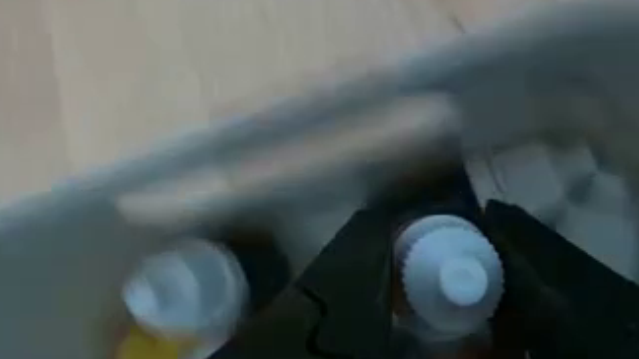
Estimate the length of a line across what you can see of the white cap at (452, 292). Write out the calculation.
True size ≈ 1.4 cm
Opposite edges: (452, 227), (452, 336)
Size in the image = 336 - 227 = 109 px
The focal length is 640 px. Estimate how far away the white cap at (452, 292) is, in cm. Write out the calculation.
Distance from the camera = focal length * true size / size in the image = 640 * 1.4 / 109 = 8.2 cm
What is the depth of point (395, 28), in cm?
15.7
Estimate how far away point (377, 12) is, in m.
0.159
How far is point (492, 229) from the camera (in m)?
0.094
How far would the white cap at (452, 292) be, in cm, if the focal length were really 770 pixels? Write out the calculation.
Distance from the camera = focal length * true size / size in the image = 770 * 1.4 / 109 = 9.9 cm
